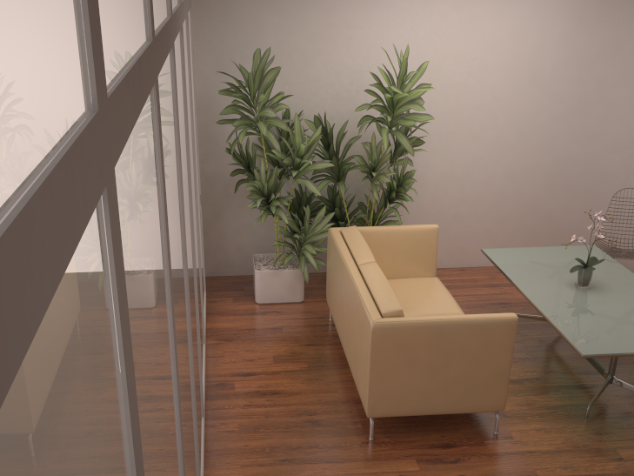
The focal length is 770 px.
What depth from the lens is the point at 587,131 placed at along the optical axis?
7223 mm

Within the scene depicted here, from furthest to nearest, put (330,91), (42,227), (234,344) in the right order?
1. (330,91)
2. (234,344)
3. (42,227)

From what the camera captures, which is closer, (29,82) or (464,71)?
(29,82)

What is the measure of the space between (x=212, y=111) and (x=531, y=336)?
10.6 ft

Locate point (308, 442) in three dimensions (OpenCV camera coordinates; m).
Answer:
(-0.05, 1.25, 4.61)

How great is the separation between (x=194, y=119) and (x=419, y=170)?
7.90 ft

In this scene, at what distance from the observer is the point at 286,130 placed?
604 cm

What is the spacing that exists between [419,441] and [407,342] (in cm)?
68

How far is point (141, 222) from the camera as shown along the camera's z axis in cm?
153

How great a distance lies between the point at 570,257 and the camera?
20.2ft

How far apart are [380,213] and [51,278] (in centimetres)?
605

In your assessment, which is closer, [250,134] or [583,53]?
[250,134]

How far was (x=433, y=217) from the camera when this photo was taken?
287 inches

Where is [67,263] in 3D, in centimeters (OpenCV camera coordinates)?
(-24, 2, 74)

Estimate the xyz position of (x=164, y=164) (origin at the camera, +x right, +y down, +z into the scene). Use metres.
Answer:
(-0.45, -0.22, 2.29)

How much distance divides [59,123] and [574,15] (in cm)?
678

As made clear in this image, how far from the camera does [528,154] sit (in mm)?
7222

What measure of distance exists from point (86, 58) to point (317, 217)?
548 cm

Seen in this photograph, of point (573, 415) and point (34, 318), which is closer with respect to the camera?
point (34, 318)

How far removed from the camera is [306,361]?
5610 millimetres

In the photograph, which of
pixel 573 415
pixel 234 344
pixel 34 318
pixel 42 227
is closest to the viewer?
pixel 34 318

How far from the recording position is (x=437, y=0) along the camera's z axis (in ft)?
21.9

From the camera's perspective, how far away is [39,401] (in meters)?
0.62
